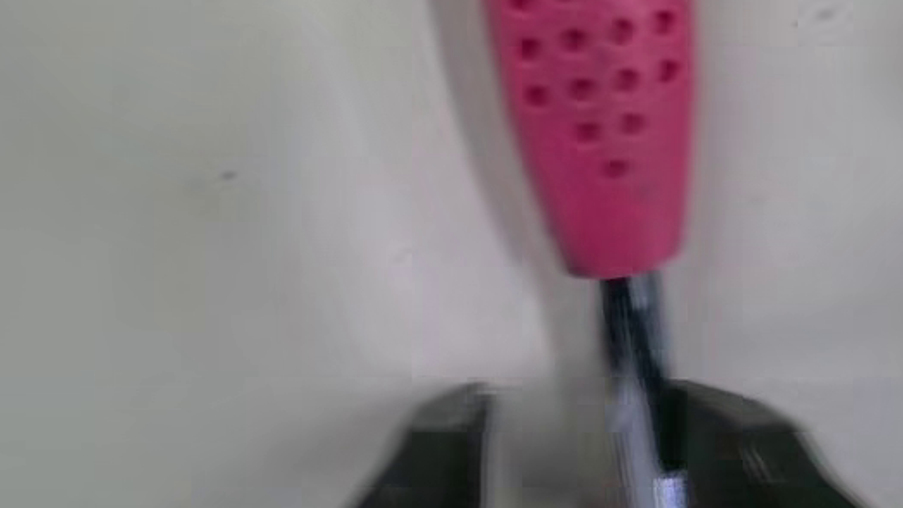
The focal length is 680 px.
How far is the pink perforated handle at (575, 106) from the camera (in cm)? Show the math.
Physical span ≈ 2.0 cm
Edges: (511, 108), (692, 104)
Span in pixels = √((692 − 511)² + (108 − 104)²) = 181 px
Depth = focal length × physical span / span in pixels = 680 × 2.0 / 181 = 7.5 cm
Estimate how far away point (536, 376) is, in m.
0.103
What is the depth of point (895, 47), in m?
0.083
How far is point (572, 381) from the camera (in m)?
0.103
